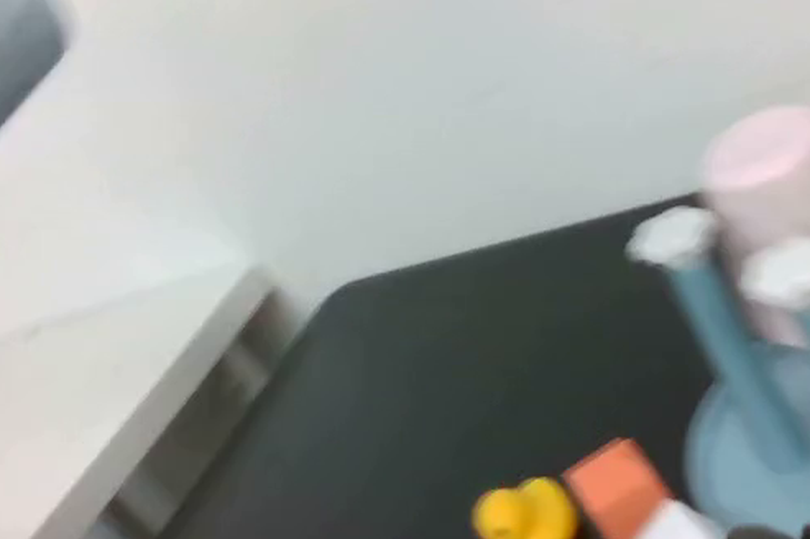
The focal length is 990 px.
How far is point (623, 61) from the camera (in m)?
0.644
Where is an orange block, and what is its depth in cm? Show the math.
Position in the image: (616, 483)
Opposite edges: (594, 453), (643, 523)
Size in the image = √((643 − 594)² + (523 − 453)²) = 85 px
Actual size ≈ 3.8 cm
Depth = focal length × actual size / size in the image = 990 × 3.8 / 85 = 44.3 cm
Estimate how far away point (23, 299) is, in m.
1.235
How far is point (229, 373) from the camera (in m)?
1.043
